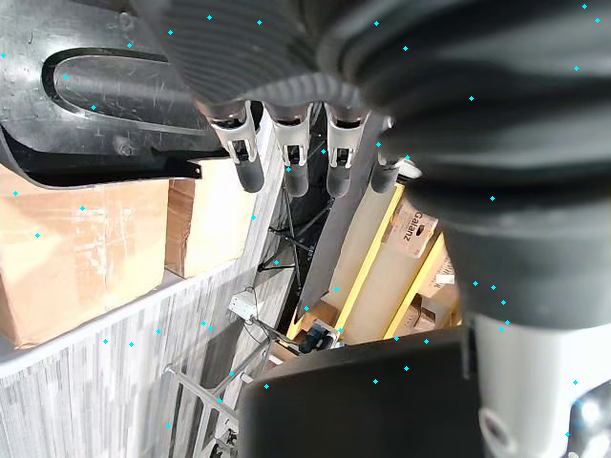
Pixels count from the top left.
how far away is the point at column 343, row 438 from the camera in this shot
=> ~95 mm.
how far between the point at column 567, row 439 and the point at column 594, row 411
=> ~8 mm.
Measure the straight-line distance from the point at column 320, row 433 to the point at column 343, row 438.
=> ~8 mm.
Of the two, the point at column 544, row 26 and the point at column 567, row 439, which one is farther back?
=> The point at column 567, row 439.
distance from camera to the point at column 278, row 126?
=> ~136 mm.
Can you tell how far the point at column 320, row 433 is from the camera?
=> ~98 mm.
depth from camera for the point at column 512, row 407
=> ~62 mm.
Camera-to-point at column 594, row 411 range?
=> ~62 mm.
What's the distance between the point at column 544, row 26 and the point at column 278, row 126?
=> ~111 mm.
